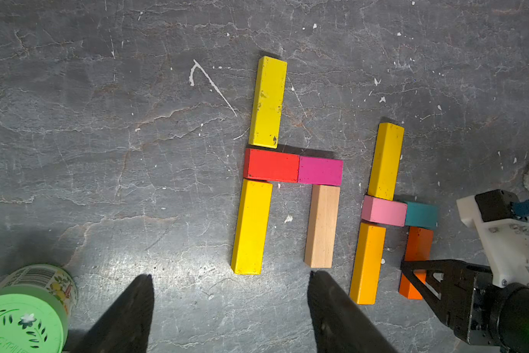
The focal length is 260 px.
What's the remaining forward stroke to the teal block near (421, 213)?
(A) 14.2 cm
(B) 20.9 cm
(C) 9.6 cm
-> B
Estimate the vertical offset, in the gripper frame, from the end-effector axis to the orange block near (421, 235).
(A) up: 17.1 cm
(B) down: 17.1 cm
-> B
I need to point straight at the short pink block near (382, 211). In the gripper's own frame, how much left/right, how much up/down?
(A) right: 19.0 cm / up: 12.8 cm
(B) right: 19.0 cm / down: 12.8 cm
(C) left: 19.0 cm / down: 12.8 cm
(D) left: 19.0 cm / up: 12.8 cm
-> B
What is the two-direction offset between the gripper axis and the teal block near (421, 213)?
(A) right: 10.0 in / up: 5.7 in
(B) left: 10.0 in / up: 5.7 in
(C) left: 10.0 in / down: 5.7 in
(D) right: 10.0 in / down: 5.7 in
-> D
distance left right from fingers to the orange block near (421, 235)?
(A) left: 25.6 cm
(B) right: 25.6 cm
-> B
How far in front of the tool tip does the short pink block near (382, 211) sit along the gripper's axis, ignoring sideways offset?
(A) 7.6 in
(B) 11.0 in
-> A
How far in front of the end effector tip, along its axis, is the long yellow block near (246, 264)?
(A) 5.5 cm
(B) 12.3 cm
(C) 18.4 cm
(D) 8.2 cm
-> B
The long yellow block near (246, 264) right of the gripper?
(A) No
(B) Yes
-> B
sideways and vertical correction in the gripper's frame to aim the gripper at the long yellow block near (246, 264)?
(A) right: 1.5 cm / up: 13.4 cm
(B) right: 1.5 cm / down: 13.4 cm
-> B
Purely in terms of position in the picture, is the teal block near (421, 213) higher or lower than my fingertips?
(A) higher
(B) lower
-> A
